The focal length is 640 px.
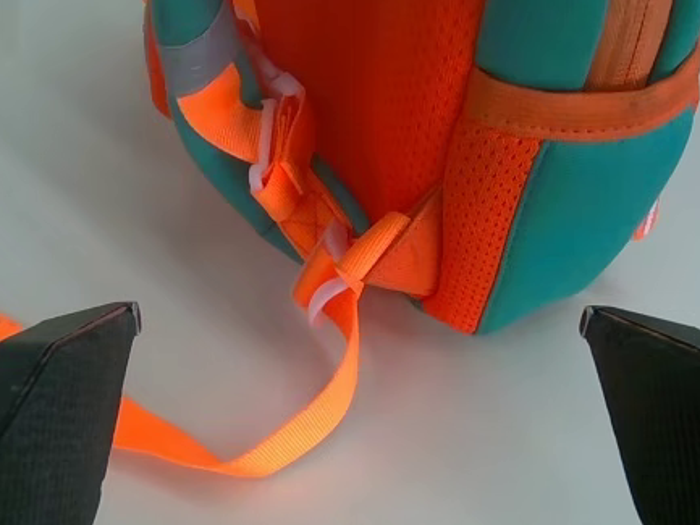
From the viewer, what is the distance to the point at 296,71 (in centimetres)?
21.6

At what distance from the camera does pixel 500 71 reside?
15.0cm

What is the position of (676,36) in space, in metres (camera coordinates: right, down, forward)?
(0.074, -0.052, 0.149)

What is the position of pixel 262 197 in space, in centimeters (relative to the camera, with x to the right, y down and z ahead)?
(-2.7, -2.0, 19.9)

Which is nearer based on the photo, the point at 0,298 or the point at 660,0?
the point at 660,0

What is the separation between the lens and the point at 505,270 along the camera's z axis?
0.186 meters

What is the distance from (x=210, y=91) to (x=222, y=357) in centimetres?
8.3

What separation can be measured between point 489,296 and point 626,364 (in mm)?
102

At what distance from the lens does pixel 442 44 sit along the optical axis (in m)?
0.153

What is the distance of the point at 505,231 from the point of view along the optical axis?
0.575 ft

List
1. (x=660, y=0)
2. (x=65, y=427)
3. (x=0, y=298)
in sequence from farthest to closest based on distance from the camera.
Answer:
(x=0, y=298) > (x=660, y=0) > (x=65, y=427)

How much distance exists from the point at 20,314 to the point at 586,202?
7.10 inches

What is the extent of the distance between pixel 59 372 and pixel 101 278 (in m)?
0.158

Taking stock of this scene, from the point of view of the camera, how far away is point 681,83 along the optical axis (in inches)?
6.15

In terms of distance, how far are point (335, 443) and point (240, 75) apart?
117 mm

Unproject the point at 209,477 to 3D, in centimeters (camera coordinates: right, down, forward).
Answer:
(-4.1, 6.3, 18.4)

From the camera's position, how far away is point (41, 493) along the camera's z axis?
66mm

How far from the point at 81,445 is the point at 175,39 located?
13.4 cm

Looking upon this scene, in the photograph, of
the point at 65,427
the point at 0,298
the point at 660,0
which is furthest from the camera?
the point at 0,298

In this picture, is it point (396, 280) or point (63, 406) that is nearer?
point (63, 406)

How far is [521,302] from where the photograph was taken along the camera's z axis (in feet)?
0.649

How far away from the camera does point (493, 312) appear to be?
19.8 centimetres

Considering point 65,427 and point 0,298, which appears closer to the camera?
point 65,427
